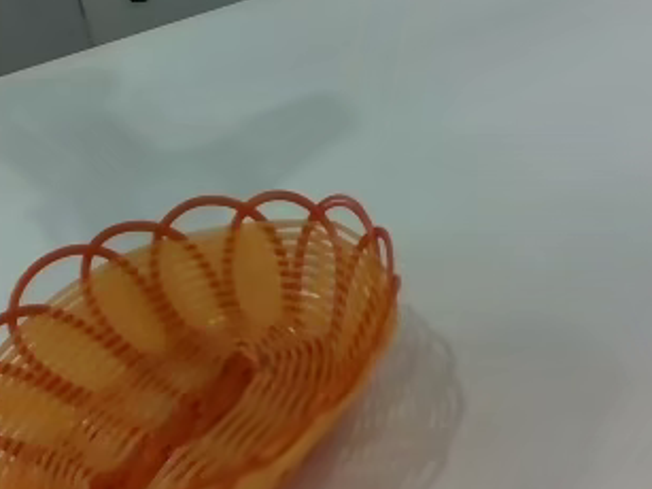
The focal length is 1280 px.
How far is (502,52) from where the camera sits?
0.68 m

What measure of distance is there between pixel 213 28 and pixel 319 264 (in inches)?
13.07

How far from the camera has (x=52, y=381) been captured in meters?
0.45

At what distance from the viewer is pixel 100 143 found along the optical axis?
0.67 meters

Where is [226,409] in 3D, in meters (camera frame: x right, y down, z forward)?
(-0.035, 0.058, 0.453)

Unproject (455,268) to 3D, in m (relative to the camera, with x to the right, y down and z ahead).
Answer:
(0.052, 0.010, 0.523)

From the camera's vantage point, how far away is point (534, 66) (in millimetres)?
663

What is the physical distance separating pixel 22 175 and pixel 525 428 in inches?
12.59

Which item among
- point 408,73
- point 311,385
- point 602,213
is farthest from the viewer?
point 408,73

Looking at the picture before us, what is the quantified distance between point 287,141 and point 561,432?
24.9 cm

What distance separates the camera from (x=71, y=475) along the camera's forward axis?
43.1cm

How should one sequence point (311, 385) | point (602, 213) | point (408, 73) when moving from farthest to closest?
point (408, 73)
point (602, 213)
point (311, 385)

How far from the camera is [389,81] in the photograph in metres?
0.67

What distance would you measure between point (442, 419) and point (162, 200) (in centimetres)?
21.1

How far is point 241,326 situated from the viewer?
482 mm

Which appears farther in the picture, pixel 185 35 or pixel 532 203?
pixel 185 35

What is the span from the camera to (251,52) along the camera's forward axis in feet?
2.40

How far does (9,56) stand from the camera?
1.79 metres

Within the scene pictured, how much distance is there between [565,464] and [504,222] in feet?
0.48

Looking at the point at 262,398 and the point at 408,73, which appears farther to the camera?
the point at 408,73

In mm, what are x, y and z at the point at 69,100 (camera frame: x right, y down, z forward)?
(-145, -81, 715)

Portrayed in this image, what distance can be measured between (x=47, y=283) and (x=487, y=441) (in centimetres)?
21.7

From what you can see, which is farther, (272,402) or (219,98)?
(219,98)
